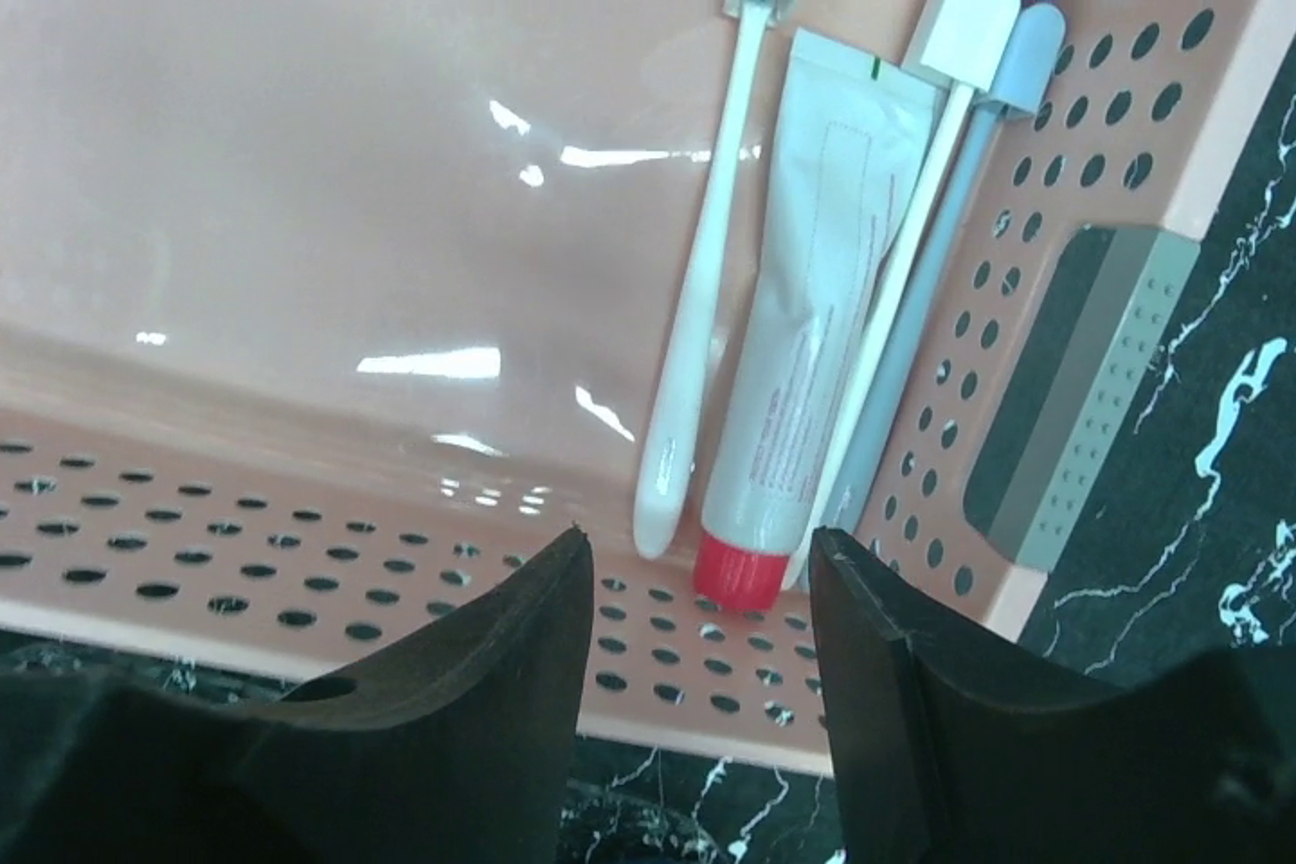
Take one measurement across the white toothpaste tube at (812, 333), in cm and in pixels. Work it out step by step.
Real size ≈ 15.8 cm
Endpoints: (758, 606), (869, 54)
Size in pixels = √((869 - 758)² + (606 - 54)²) = 563 px
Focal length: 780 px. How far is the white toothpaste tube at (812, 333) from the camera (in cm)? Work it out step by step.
Distance from the camera = focal length · real size / size in pixels = 780 · 15.8 / 563 = 21.9 cm
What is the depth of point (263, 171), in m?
0.210
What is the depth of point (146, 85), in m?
0.201
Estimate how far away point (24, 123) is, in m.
0.201
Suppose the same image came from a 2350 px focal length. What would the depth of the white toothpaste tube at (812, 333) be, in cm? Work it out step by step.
Distance from the camera = focal length · real size / size in pixels = 2350 · 15.8 / 563 = 66.0 cm
